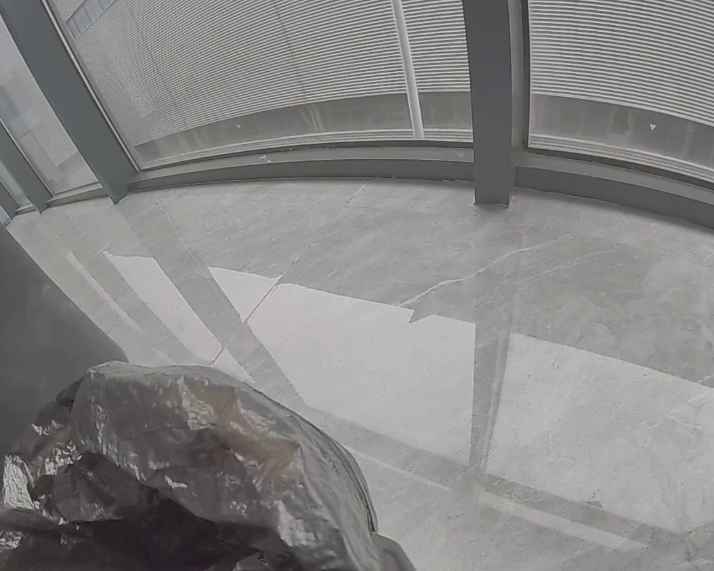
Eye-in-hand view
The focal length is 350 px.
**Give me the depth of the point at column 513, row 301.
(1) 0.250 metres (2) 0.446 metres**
(2) 0.446 metres

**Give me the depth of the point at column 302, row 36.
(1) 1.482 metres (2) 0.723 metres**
(2) 0.723 metres

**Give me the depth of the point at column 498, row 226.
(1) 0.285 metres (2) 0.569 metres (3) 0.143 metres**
(2) 0.569 metres

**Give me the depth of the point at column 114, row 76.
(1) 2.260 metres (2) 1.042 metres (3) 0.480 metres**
(2) 1.042 metres

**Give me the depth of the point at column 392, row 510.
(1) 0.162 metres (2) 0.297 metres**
(2) 0.297 metres

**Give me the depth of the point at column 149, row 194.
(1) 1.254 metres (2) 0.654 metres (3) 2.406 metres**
(1) 1.254 metres

